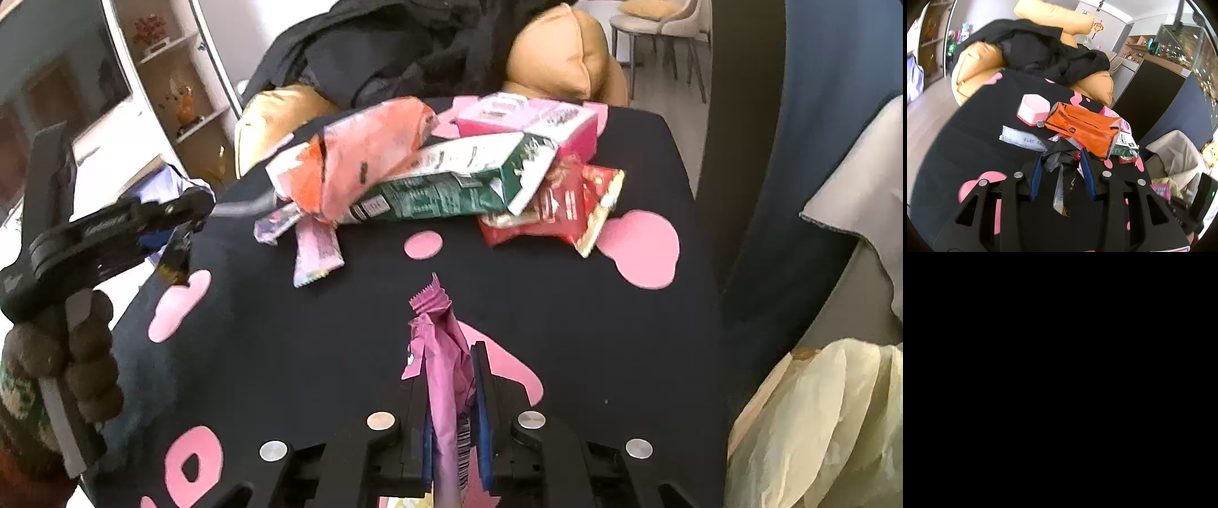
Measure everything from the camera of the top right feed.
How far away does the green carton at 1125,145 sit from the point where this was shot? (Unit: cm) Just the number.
24.5
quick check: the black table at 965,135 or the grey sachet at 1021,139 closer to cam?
grey sachet
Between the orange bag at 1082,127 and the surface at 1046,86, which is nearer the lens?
orange bag at 1082,127
